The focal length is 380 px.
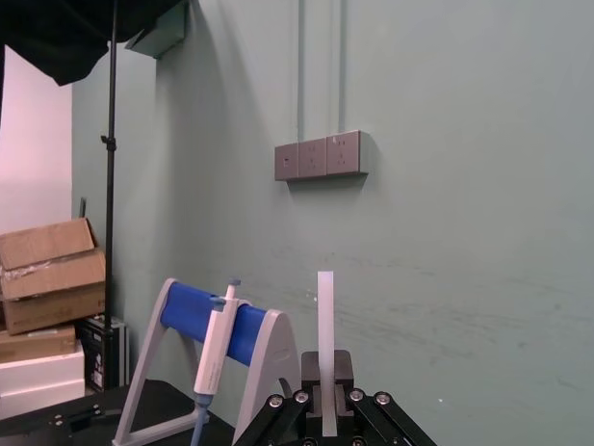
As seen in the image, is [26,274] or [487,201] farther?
[26,274]

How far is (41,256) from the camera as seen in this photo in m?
1.62

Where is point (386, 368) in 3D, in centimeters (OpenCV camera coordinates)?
(18.2, 29.6, 76.1)

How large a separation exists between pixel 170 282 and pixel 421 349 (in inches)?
18.66

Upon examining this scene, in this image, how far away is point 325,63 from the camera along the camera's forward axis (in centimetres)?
88.5

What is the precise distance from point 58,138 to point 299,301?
2.14 m

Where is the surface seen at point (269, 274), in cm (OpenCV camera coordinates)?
(-7.5, 13.7, 102.0)

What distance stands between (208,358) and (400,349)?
1.381 ft

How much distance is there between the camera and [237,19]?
113.8cm

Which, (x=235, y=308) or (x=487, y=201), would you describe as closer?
(x=235, y=308)

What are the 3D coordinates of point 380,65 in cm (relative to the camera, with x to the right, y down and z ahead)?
(17.3, -32.6, 78.1)

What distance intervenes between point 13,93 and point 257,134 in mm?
1937

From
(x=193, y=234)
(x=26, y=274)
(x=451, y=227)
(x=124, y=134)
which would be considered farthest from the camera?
(x=124, y=134)

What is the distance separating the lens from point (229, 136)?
115.6cm

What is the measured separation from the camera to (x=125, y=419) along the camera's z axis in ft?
1.95

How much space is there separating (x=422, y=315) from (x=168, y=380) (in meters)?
1.15

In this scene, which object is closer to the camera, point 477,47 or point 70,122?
point 477,47

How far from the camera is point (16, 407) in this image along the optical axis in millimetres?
1450

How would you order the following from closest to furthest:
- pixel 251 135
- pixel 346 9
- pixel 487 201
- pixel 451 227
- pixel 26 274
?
pixel 487 201
pixel 451 227
pixel 346 9
pixel 251 135
pixel 26 274

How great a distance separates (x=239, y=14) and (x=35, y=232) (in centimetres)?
126.2

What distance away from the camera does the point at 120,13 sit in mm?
1107

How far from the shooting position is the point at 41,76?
225.9 cm

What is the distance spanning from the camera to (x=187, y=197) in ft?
4.38
